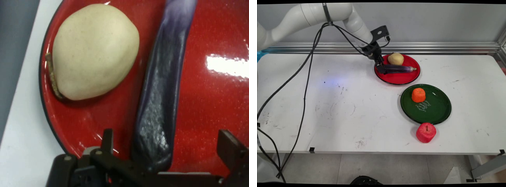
measured depth of the eggplant at (163, 97) (centimeters): 20
the red plate at (218, 117)–the eggplant at (163, 97) distance (centimeters): 7
farther from lens, the red plate at (218, 117) or the point at (20, 36): point at (20, 36)
estimated depth of the point at (38, 147) (centimeters): 24
the point at (143, 42) z distance from camera (centimeters): 25
